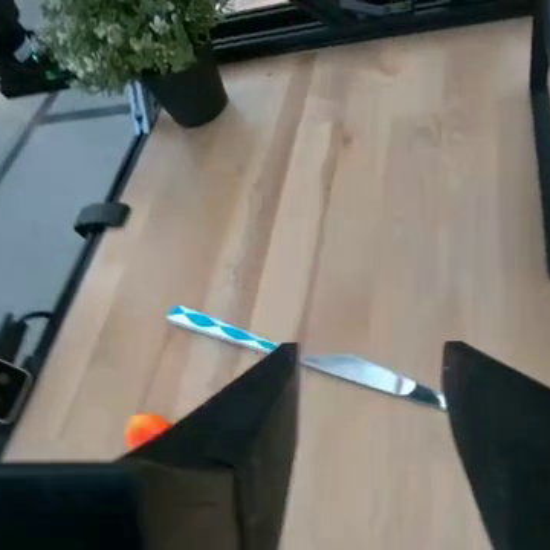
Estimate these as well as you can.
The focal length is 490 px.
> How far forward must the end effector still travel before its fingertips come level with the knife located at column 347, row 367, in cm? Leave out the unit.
20.4
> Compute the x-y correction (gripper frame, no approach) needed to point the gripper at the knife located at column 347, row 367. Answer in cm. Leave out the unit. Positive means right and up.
[0.7, -12.3]
